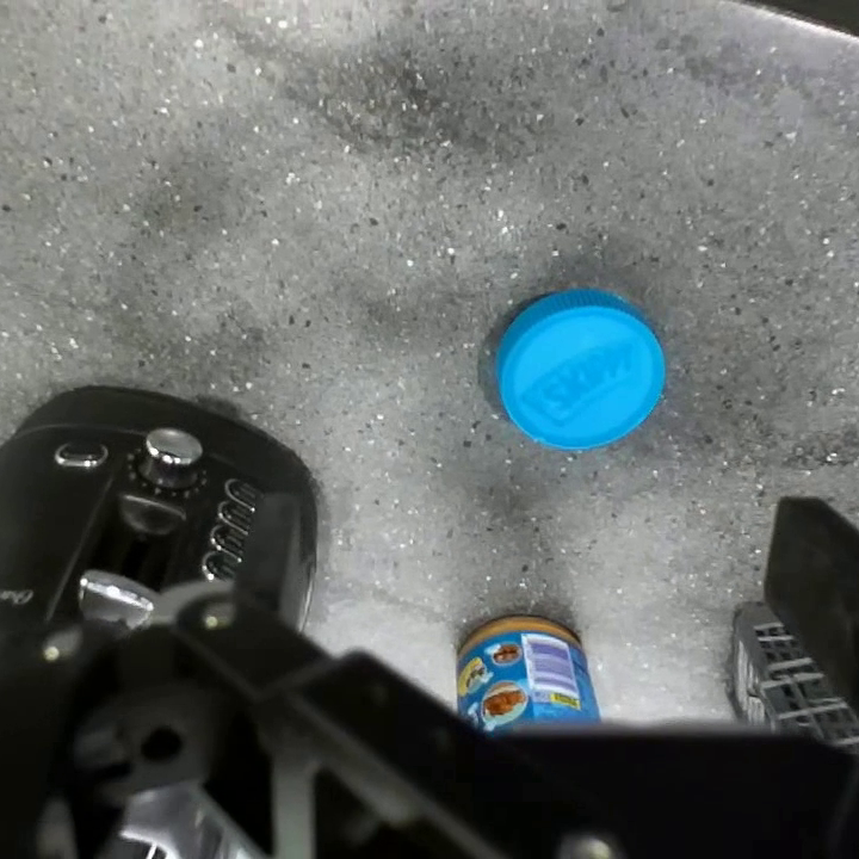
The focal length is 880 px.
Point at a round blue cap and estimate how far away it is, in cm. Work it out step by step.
Position in the image: (580, 353)
Edges: (498, 389), (661, 349)
Apparent size = sqrt((661 - 498)^2 + (389 - 349)^2) = 168 px
True size: about 7.3 cm
Distance from the camera = focal length * true size / apparent size = 880 * 7.3 / 168 = 38.2 cm
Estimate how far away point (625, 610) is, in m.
0.48
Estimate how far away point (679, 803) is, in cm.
8.5
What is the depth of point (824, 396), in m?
0.41
